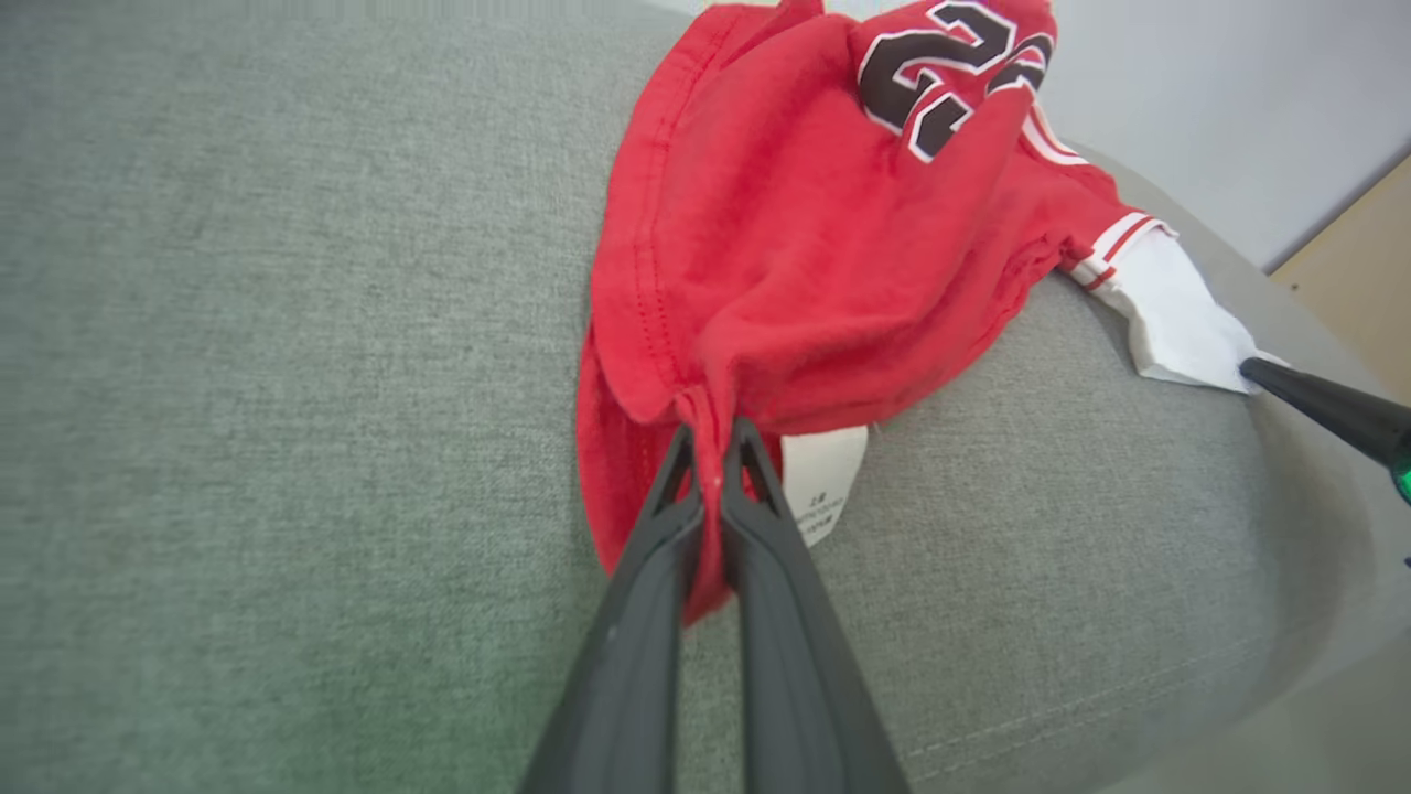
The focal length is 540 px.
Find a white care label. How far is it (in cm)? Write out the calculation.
Location: (821, 486)
Opposite edges: (824, 433), (827, 535)
Apparent size = √((827 − 824)² + (535 − 433)²) = 102 px
Real size ≈ 2.5 cm
Distance = focal length × real size / apparent size = 540 × 2.5 / 102 = 13.2 cm
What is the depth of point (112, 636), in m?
0.078
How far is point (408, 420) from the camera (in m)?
0.108
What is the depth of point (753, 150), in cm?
17.5
